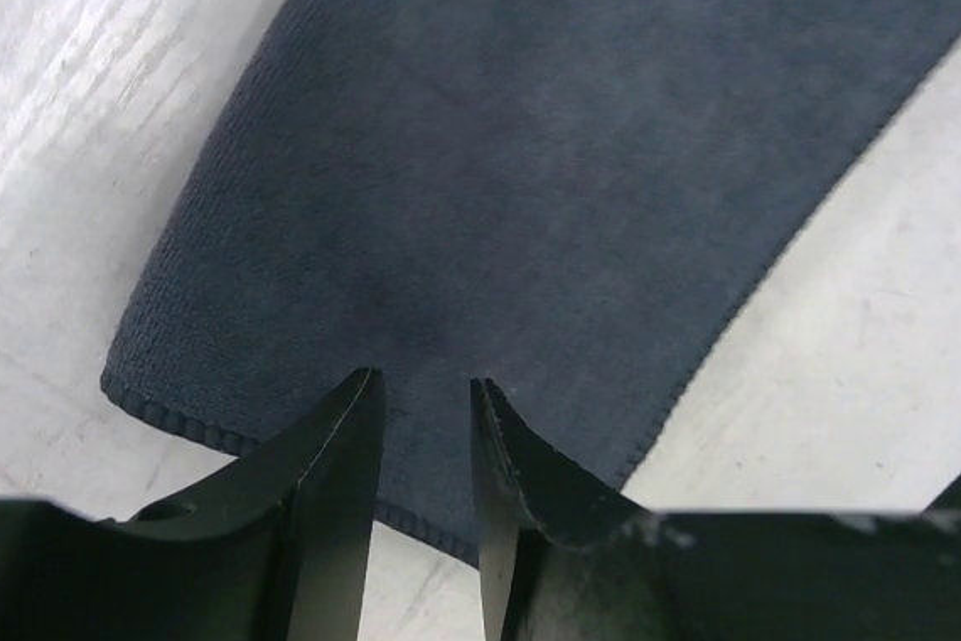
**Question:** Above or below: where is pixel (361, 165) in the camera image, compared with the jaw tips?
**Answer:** In the camera image, pixel (361, 165) is above the jaw tips.

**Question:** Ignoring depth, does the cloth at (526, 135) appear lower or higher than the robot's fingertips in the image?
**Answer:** The cloth at (526, 135) is higher in the image.

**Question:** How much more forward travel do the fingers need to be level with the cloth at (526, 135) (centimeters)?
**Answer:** 5.0 cm more.

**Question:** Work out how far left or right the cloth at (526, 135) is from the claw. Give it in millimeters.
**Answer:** Roughly 23 mm right for the cloth at (526, 135).

